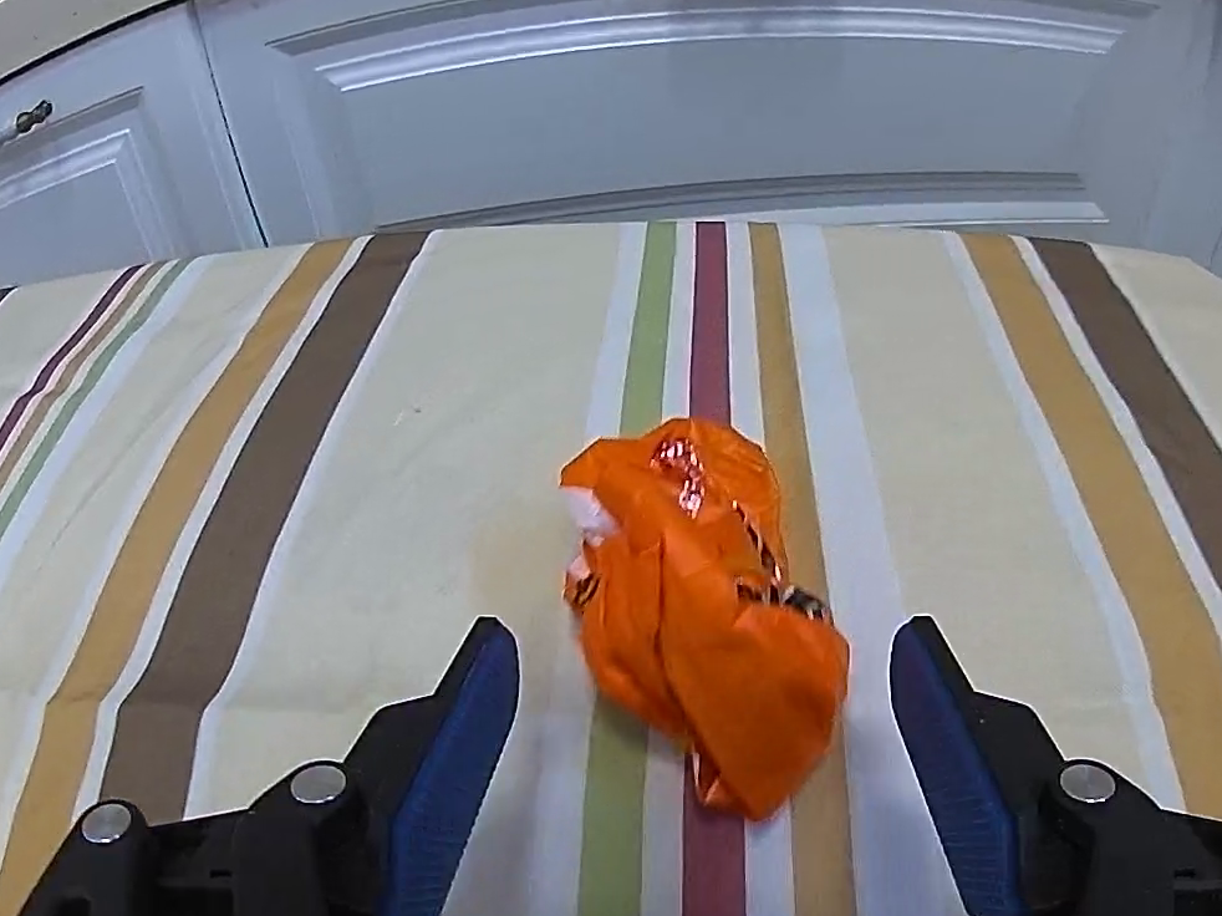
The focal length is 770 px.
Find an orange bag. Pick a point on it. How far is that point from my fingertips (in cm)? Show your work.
Where the fingertips would meet: at (707, 643), depth ≈ 13.1 cm
Orange bag: at (701, 636), depth ≈ 12.4 cm
Forward = object depth − fingertip depth = 12.4 − 13.1 = -0.7 cm
Right of the fingertips ≈ -0.1 cm
Down from the fingertips ≈ -0.3 cm
Straight-line distance = √(forward² + right² + down²) = √((-0.7)² + (-0.1)² + (-0.3)²) = 0.8 cm
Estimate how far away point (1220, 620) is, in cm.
16.5
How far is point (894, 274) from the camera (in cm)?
27.8
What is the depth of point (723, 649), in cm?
12.4
